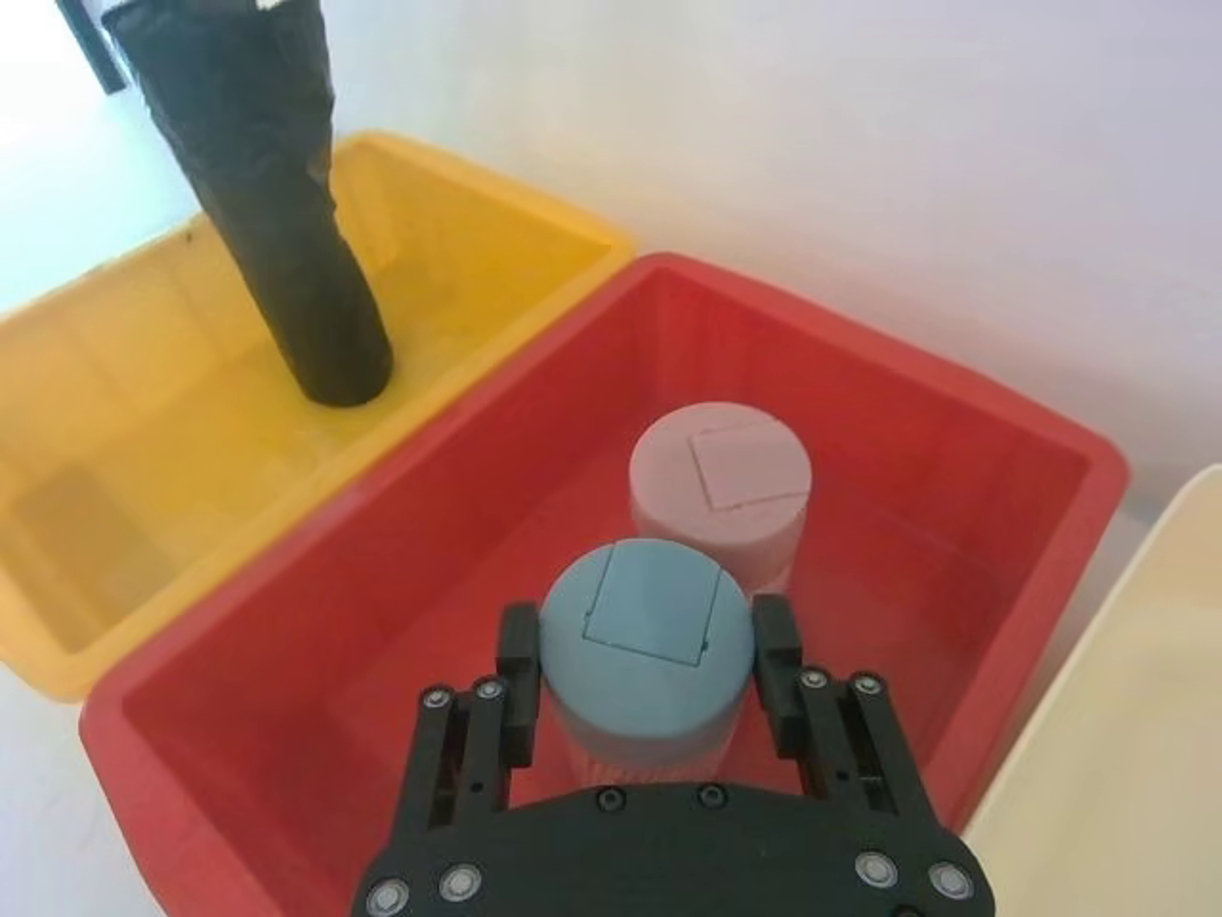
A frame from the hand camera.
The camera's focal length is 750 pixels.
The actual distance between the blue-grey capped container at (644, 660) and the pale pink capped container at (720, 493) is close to 0.057 m.
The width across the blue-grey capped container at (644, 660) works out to 0.045 m.
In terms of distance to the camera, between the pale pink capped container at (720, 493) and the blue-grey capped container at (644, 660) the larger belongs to the pale pink capped container.
